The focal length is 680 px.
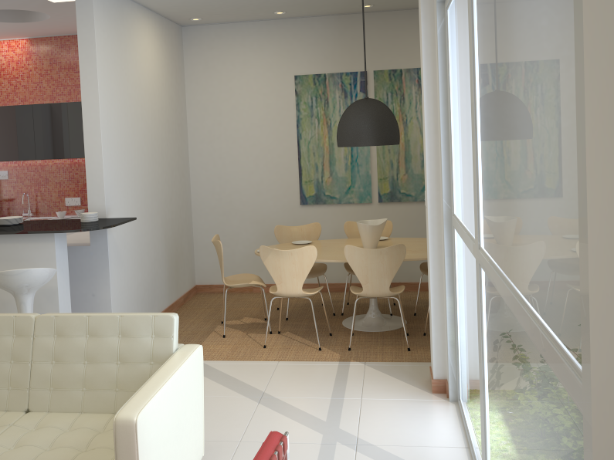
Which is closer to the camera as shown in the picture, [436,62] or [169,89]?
[436,62]

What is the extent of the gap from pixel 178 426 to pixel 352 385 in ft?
6.74

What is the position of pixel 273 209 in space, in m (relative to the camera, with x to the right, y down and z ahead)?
(-0.40, -0.24, 8.03)

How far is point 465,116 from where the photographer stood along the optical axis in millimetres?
3595

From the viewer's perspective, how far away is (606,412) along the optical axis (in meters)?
1.16

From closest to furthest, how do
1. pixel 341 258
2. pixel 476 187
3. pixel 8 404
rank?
pixel 476 187, pixel 8 404, pixel 341 258

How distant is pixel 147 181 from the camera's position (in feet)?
21.9

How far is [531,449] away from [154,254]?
517cm

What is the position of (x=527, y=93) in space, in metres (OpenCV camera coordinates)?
(0.64, -0.40, 1.98)

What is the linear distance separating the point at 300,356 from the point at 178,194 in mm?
2716

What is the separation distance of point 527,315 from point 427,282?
591 cm

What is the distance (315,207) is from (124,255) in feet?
8.58

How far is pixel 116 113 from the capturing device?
5900 mm

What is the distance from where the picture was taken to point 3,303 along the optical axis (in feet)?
17.1

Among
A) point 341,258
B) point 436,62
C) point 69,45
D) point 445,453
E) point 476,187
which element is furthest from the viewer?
point 69,45

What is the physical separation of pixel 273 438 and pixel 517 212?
1.10 meters

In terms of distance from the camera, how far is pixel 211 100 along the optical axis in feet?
26.1

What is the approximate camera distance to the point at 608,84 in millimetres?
1045

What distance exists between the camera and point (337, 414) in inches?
180

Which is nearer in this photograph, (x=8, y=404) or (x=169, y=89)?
(x=8, y=404)

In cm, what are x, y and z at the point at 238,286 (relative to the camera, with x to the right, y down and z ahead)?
(-64, 53, 641)

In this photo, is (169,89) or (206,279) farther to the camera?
(206,279)

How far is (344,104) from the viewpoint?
7.74 metres
